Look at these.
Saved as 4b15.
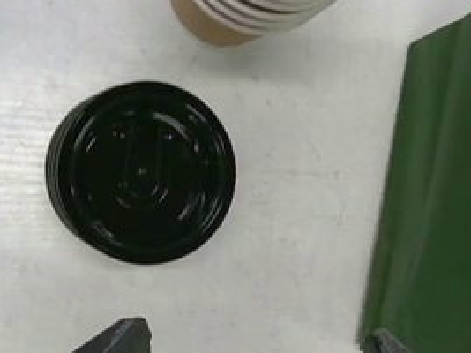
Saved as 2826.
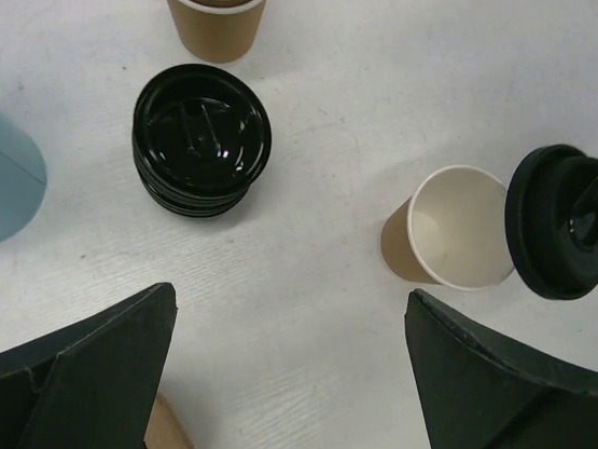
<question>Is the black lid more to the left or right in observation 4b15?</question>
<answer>Left.</answer>
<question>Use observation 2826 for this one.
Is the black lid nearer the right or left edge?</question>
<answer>Left.</answer>
